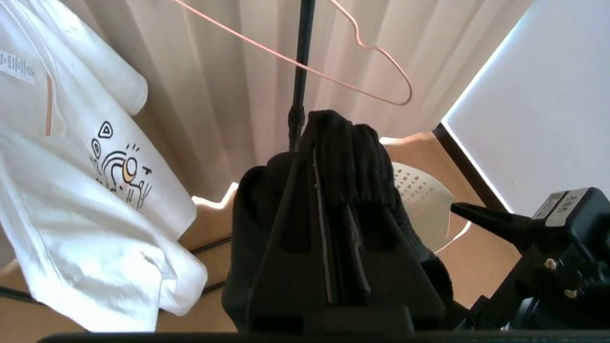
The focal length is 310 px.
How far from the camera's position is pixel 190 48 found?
0.711 metres

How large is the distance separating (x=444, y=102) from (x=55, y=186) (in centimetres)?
149.5

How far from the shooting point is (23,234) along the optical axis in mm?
279

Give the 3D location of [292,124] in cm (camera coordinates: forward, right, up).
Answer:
(61.5, -2.0, 9.3)

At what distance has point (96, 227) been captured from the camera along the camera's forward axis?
0.380m

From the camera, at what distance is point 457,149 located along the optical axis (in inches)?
62.23

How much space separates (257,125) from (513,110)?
3.315 ft

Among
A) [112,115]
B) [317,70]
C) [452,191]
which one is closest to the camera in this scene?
[112,115]

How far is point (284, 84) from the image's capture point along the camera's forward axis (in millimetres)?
952

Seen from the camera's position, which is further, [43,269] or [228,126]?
[228,126]

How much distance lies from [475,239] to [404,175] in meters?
0.519

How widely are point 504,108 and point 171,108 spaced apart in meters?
1.259

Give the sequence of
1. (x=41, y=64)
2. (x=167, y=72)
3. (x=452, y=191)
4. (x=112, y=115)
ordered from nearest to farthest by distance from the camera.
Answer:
(x=41, y=64) → (x=112, y=115) → (x=167, y=72) → (x=452, y=191)

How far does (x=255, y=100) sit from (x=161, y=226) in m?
0.451

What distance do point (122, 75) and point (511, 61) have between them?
130.2cm

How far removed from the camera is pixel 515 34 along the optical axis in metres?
1.135

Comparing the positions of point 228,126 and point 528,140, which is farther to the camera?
point 528,140

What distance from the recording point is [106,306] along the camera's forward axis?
370 millimetres

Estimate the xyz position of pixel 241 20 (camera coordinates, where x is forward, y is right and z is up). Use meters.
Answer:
(0.700, -0.136, 0.340)

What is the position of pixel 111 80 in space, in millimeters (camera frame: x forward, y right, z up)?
(585, -361, 172)

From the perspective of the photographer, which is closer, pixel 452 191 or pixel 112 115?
pixel 112 115

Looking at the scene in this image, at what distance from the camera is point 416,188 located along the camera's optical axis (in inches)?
48.41

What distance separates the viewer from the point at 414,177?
1.207 meters
